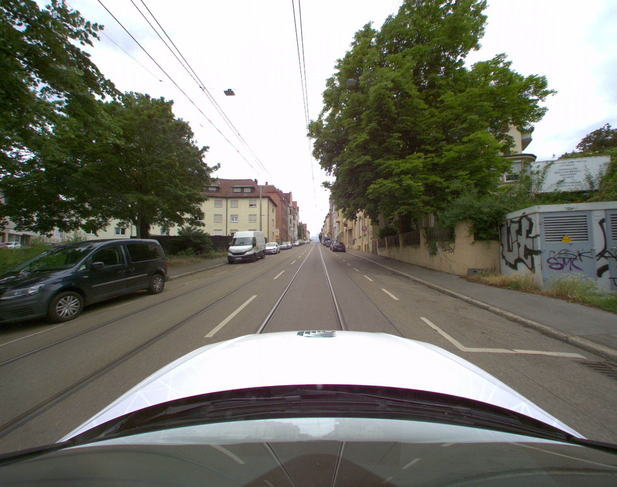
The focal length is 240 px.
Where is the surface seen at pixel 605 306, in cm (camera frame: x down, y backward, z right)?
(127, -472, 609)

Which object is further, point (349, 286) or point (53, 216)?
point (53, 216)

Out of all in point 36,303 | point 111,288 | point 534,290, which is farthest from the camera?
point 534,290

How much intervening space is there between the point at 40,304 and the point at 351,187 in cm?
1357

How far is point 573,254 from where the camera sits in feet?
21.4

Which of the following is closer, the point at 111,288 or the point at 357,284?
the point at 111,288

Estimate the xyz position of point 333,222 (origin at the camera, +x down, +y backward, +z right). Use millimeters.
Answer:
(-6453, -73250, 7773)

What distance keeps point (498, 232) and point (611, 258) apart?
2938mm

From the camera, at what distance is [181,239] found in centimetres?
2062

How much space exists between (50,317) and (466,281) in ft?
37.2

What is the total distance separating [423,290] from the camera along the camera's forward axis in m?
7.72

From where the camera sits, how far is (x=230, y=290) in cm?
744

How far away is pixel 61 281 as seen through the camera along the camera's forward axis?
4974mm

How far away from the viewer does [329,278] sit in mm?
9651

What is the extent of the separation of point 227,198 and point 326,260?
32679 millimetres

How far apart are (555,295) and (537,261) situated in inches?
46.6

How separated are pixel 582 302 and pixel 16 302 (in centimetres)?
1157

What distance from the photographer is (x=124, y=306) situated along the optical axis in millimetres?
5875

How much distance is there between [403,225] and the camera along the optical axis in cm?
1725

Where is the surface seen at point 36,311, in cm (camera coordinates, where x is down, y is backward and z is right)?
(129, -462, -521)

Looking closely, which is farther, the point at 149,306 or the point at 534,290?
the point at 534,290

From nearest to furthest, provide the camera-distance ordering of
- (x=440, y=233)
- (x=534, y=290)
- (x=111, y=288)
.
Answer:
(x=111, y=288) < (x=534, y=290) < (x=440, y=233)

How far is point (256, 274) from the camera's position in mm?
10960
